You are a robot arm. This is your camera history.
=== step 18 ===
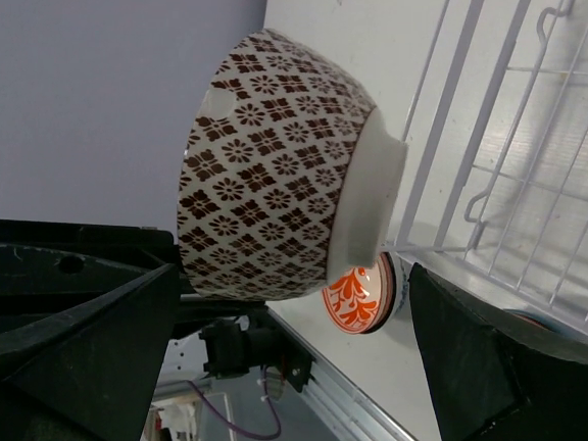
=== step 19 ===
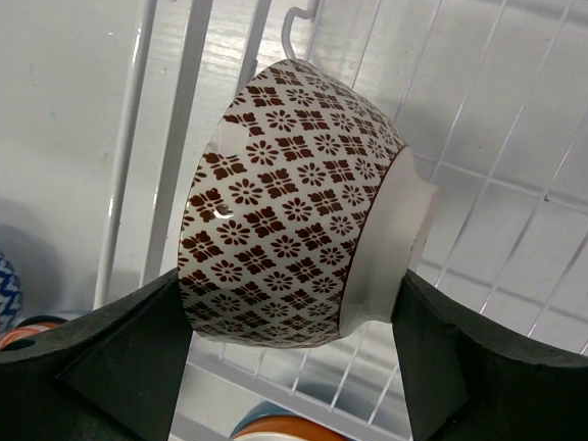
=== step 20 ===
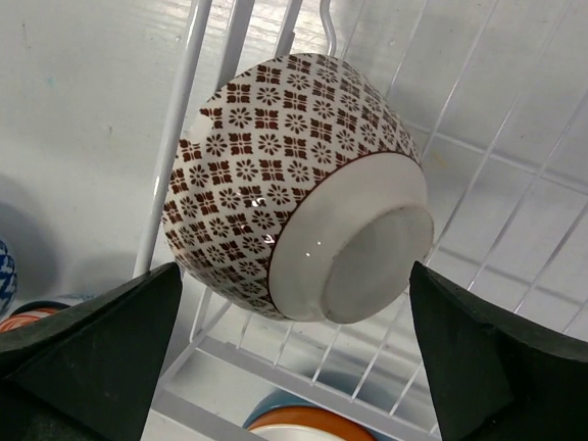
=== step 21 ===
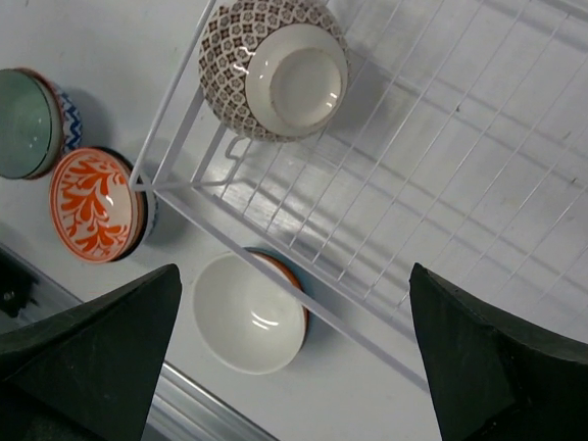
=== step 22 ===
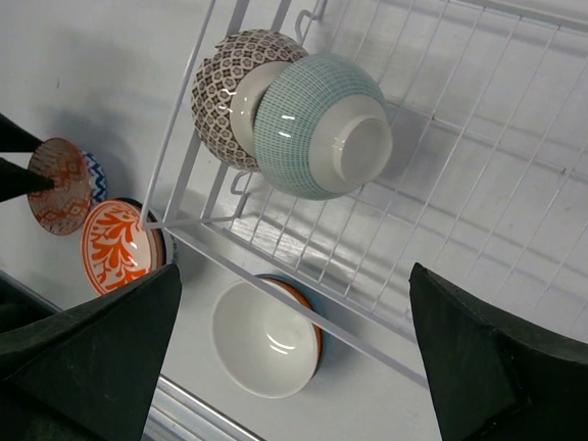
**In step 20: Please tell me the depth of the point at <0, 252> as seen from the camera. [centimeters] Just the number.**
30.8

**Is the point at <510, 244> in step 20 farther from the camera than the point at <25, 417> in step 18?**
yes

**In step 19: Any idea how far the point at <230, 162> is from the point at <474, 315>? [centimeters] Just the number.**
7.5

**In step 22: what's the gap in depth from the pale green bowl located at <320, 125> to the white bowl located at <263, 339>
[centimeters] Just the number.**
16.2

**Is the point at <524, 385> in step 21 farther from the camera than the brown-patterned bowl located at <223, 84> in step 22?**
no

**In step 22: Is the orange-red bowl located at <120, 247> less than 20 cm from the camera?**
no

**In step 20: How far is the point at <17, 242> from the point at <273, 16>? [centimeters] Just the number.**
28.3

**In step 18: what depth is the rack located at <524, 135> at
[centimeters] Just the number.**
35.9

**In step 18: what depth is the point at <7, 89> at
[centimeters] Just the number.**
66.4

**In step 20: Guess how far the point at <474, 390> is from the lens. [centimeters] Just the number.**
8.9

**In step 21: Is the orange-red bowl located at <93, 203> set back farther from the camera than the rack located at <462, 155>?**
yes

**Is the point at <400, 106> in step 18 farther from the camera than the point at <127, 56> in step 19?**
yes

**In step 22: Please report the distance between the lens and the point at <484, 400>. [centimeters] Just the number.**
8.4

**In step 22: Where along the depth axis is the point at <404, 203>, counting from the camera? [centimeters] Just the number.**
37.0

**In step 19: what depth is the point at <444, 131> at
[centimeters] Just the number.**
23.4

